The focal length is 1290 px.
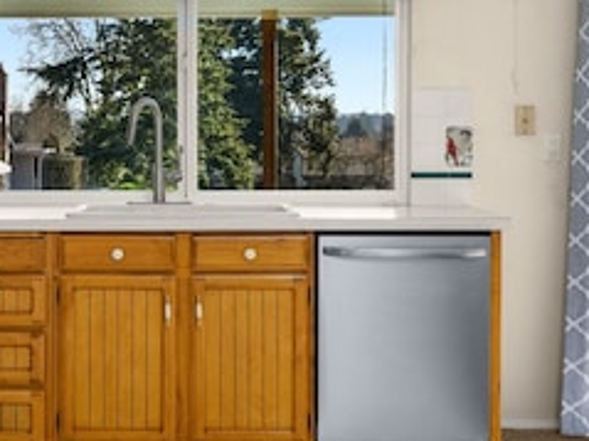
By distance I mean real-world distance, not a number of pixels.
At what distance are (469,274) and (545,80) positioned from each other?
3.52 ft

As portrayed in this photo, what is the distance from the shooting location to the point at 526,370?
5.37 meters

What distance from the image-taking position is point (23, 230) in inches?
179

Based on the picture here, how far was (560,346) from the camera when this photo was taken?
17.6ft

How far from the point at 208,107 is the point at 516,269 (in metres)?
1.41

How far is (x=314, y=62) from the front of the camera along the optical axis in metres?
5.28

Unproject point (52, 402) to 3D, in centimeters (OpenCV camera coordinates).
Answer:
(-86, 64, 460)

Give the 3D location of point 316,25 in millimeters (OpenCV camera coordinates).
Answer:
(91, -796, 5267)

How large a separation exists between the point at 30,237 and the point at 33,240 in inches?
0.5

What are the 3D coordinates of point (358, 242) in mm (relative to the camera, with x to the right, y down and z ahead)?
(223, 75, 4616)

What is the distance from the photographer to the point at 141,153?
5243mm

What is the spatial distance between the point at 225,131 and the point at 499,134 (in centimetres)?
111

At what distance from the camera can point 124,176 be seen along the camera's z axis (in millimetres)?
5249

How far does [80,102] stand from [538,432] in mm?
2255

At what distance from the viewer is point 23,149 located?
5.21 metres

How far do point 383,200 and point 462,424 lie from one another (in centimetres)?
103

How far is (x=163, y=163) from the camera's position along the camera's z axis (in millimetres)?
5194

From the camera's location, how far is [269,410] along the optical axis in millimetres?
4660
